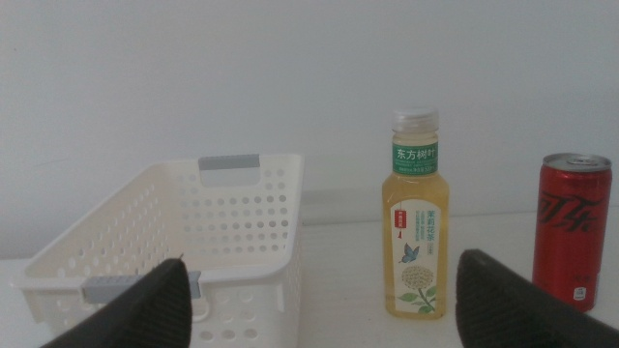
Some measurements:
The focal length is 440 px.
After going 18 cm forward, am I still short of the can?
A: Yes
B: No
A

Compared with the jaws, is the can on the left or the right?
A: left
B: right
B

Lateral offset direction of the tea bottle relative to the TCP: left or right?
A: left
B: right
B

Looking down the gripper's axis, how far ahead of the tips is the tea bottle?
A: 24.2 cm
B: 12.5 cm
A

